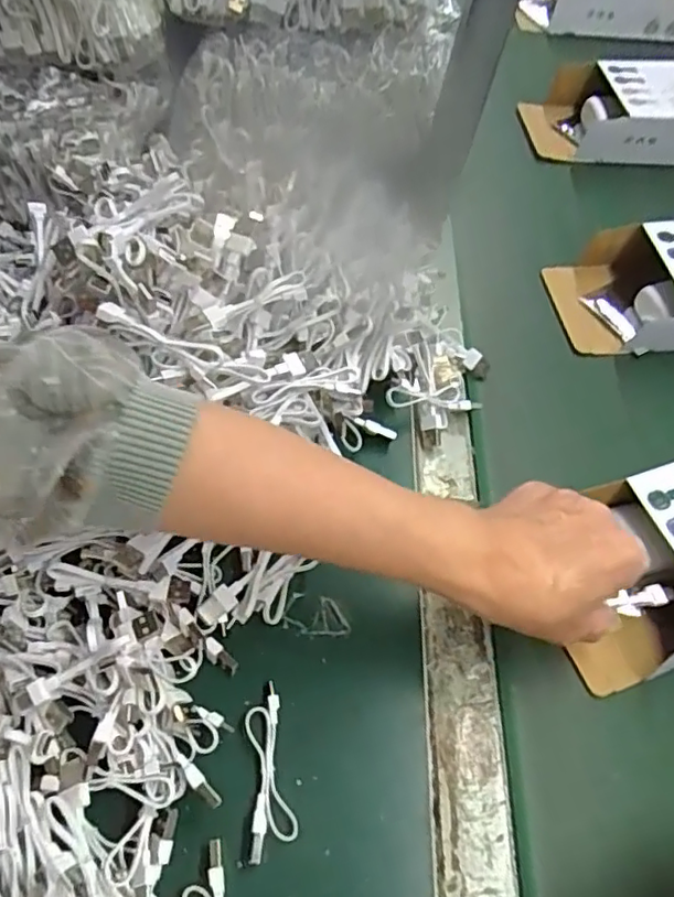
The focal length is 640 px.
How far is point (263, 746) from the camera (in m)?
0.319
